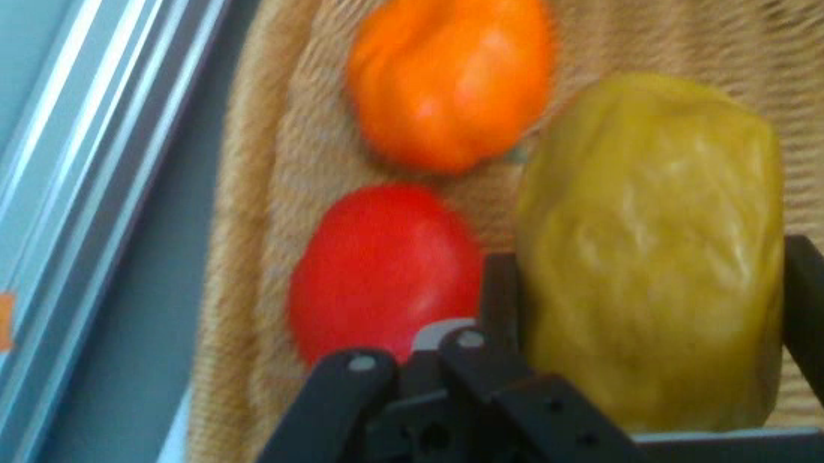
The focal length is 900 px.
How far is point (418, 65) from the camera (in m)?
0.31
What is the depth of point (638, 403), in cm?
15.5
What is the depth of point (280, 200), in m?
0.34
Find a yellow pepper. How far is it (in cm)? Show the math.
Location: (652, 246)
Edges: (517, 252), (784, 252)
Apparent span = 784 − 517 = 267 px
Physical span ≈ 4.8 cm
Distance = focal length × physical span ÷ apparent span = 900 × 4.8 ÷ 267 = 16.2 cm
